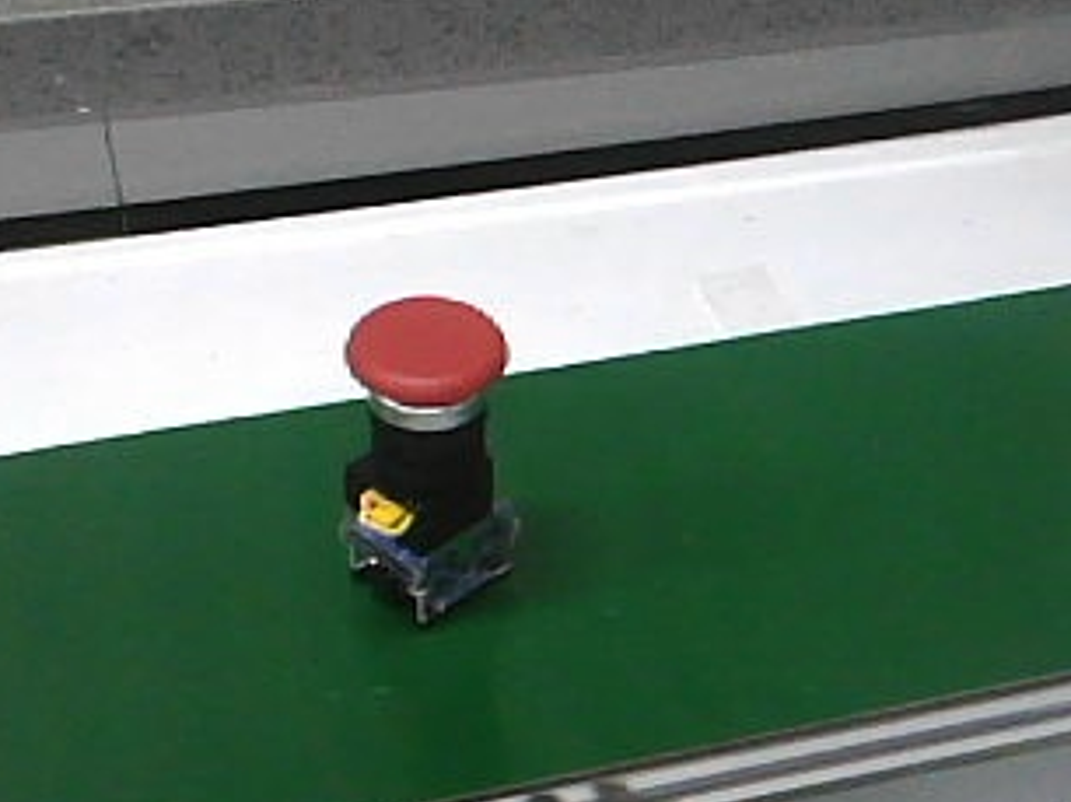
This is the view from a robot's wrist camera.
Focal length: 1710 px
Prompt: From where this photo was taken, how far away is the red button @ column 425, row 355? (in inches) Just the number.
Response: 15.3

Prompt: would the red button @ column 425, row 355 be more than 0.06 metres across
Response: No.

